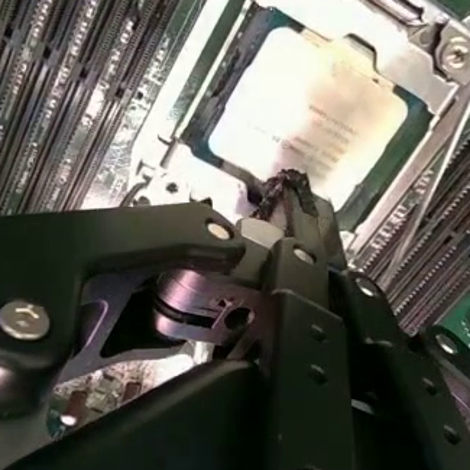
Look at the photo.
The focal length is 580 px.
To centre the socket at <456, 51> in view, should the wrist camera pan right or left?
Right
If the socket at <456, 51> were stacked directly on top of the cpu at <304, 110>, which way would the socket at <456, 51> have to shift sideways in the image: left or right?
Left
